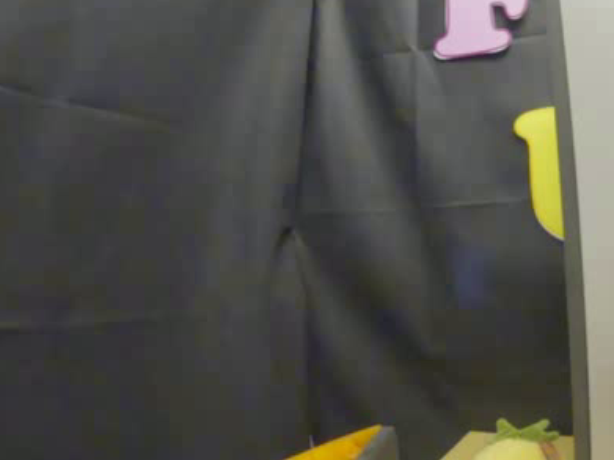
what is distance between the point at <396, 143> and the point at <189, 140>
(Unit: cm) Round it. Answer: 49 centimetres
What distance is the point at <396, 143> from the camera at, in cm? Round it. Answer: 116 centimetres
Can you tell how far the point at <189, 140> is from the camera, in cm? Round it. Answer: 100 centimetres
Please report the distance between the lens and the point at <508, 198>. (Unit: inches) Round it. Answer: 41 inches
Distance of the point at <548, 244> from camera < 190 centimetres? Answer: yes
